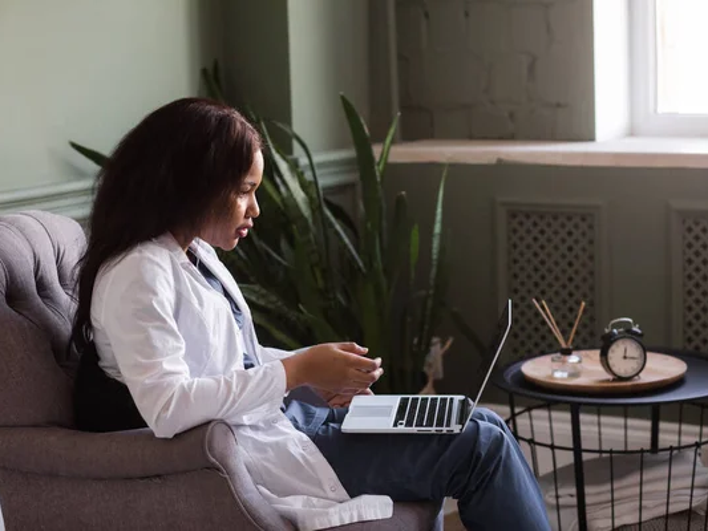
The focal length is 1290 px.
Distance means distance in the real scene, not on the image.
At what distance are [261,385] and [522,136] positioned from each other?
1849 mm

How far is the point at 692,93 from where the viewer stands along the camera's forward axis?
3627 mm

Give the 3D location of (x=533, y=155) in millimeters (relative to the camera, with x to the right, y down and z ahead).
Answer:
(480, -293, 3453)

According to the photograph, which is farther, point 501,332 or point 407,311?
point 407,311

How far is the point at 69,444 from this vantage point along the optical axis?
205 centimetres

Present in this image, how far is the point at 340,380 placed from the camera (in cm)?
209

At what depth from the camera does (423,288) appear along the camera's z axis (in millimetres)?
3762

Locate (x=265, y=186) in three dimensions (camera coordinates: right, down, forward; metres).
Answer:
(-0.22, -0.19, 3.16)

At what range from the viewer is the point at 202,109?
2085 mm

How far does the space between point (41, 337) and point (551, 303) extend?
1770 millimetres

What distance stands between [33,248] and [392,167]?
5.31 feet

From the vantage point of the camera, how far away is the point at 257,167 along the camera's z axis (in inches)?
83.1

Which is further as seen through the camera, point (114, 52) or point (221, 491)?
point (114, 52)

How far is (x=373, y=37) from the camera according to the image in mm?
3772

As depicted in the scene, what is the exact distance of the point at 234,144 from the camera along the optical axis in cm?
207

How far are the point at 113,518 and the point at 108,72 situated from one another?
137 centimetres

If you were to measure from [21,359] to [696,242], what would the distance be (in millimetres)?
1871

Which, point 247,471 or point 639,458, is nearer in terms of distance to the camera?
point 247,471

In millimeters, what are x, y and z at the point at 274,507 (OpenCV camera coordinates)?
(-127, 387, 2055)

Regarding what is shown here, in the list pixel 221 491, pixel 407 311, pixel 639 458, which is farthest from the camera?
pixel 407 311

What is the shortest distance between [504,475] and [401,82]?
190cm

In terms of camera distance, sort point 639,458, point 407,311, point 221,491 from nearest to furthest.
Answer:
point 221,491 < point 639,458 < point 407,311

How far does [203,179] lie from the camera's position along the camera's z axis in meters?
2.05
